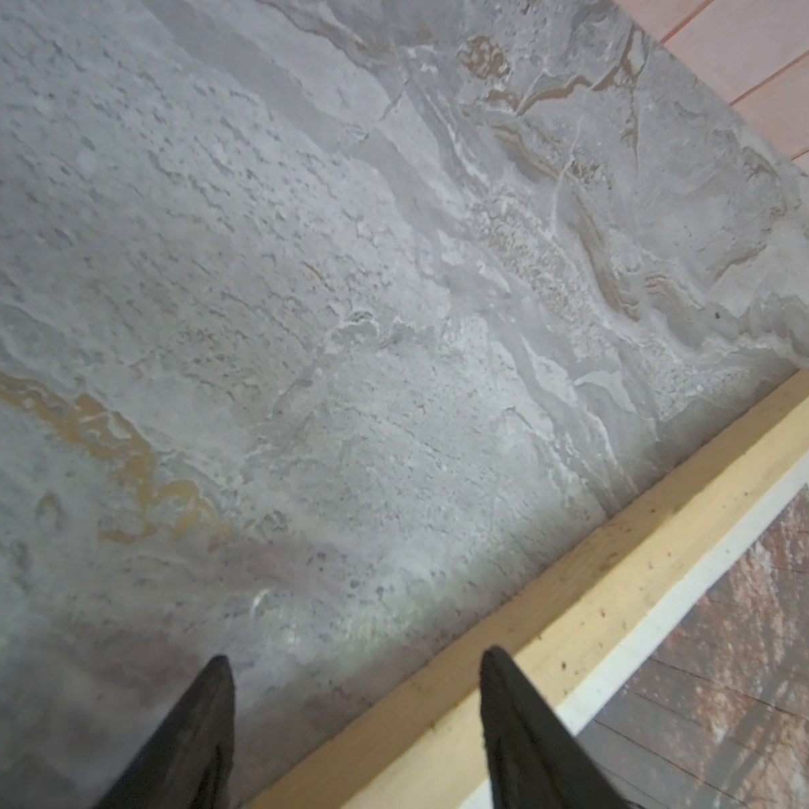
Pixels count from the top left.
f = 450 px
1. In the direction the gripper is pointing, how far off is the wooden slat @ (x=634, y=560) in cm?
5.0
2. The wooden slat @ (x=634, y=560), left of the hand or right of it?
right
